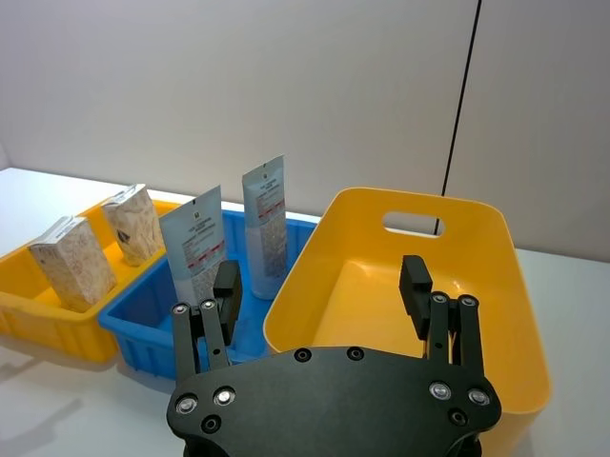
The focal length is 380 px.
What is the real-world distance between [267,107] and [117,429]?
47.7 centimetres

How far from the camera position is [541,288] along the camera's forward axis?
48.1 cm

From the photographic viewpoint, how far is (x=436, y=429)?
95 millimetres

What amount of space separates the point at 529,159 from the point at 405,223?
19.6 cm

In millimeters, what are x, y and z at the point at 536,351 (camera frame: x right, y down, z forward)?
(150, 83, 243)

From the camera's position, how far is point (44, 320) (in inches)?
14.02

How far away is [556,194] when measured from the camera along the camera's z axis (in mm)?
526

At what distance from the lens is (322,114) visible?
0.584 m

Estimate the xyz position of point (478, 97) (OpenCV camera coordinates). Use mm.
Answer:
(233, -174, 503)

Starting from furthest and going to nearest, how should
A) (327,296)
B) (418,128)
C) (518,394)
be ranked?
1. (418,128)
2. (327,296)
3. (518,394)

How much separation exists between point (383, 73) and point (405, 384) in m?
0.501

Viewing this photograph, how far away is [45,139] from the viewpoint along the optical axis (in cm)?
78.2

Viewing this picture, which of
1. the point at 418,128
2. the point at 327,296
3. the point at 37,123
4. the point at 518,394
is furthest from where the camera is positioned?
the point at 37,123

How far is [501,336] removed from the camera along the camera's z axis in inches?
12.79

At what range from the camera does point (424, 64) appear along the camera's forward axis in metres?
0.506

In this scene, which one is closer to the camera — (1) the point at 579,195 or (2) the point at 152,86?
(1) the point at 579,195

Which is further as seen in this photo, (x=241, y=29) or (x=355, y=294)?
(x=241, y=29)

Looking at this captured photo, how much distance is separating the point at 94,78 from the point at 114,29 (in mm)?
107

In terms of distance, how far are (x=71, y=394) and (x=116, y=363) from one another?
4.5cm

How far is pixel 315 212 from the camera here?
0.673 meters

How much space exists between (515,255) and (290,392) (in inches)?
11.95

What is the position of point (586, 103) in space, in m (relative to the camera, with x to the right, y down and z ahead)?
(0.350, -0.154, 0.464)

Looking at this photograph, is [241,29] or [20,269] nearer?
[20,269]
